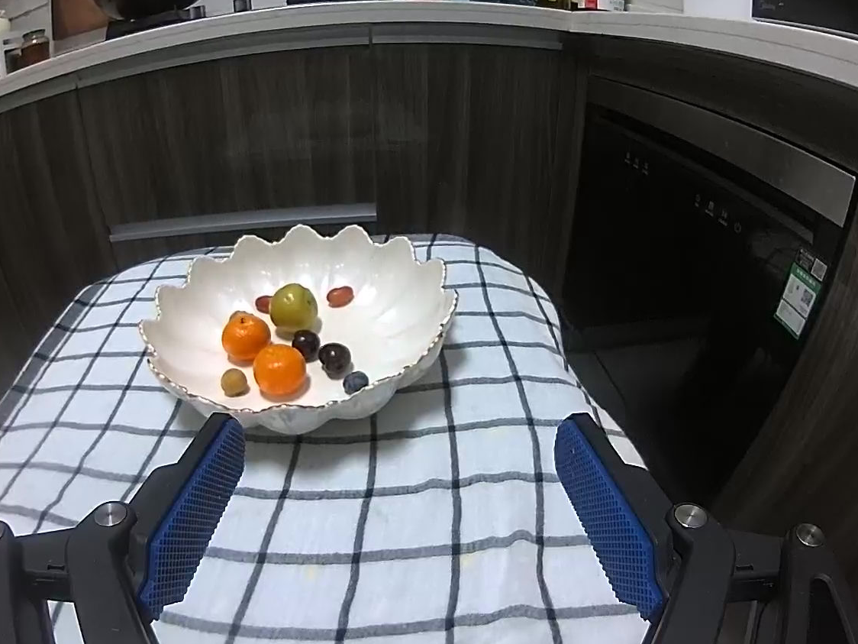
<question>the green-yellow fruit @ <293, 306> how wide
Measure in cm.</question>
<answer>4.6 cm</answer>
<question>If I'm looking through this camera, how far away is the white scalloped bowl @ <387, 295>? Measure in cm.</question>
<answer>48.7 cm</answer>
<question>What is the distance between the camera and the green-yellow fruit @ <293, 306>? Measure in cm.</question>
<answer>43.6 cm</answer>
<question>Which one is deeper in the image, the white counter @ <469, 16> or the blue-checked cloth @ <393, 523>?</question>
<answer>The white counter</answer>
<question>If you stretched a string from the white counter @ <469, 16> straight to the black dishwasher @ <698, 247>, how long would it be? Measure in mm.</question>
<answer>531 mm</answer>
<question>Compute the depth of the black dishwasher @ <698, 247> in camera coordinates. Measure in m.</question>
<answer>0.523 m</answer>
